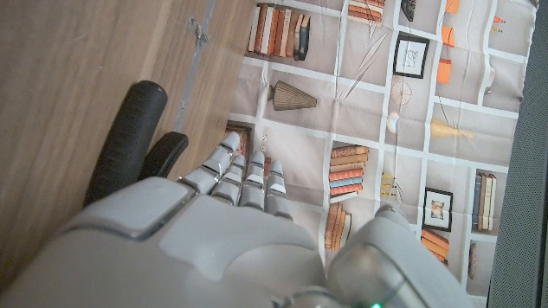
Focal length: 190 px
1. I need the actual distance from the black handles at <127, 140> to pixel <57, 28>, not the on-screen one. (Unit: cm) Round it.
6 cm
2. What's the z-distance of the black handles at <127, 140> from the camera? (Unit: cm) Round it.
14 cm
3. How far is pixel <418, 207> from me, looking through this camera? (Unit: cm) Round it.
54 cm
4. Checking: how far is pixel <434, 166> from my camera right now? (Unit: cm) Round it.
54 cm
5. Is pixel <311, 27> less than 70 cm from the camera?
Yep
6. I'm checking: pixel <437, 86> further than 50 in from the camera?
Nope
